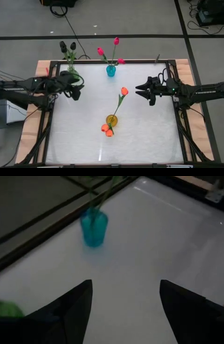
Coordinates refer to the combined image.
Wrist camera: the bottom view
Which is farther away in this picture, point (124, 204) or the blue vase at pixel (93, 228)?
Point (124, 204).
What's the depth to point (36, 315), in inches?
2 inches.
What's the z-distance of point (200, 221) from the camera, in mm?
535 millimetres.
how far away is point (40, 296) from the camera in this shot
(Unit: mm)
329 millimetres.
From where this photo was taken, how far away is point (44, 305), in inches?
13 inches.
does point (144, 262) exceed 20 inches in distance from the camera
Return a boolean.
False
